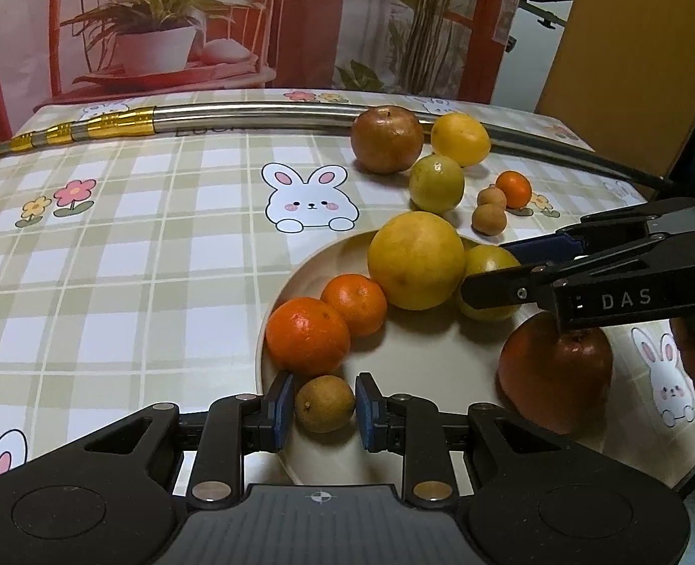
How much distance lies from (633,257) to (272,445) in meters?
0.162

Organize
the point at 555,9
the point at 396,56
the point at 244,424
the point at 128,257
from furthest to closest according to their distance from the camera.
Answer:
the point at 555,9, the point at 396,56, the point at 128,257, the point at 244,424

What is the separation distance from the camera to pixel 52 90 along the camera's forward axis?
17.85 inches

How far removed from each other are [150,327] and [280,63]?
1.958 ft

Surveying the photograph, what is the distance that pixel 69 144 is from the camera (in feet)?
1.011

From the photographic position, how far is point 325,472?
150mm

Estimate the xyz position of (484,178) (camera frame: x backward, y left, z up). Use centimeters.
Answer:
(-36.5, -14.4, 10.8)

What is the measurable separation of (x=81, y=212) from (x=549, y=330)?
330mm

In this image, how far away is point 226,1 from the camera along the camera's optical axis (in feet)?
1.561

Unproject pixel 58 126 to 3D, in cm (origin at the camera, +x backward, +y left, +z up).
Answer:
(-29.4, 31.2, 17.4)

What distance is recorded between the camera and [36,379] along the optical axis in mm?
152

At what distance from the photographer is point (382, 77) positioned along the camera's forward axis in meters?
0.679

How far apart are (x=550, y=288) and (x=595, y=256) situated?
28 mm

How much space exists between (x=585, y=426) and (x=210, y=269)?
24.2 centimetres

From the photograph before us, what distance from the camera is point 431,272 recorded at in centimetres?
18.8

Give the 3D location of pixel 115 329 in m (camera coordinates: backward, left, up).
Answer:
(-0.186, 0.133, -0.027)

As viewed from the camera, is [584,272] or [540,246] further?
[540,246]

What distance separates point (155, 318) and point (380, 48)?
66.8 centimetres

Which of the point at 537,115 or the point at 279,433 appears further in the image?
the point at 537,115

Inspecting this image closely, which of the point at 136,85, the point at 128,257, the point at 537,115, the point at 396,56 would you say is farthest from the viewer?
the point at 396,56

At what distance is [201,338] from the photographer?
19.4 centimetres

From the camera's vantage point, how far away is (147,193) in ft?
0.878

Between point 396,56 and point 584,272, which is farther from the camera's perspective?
point 396,56
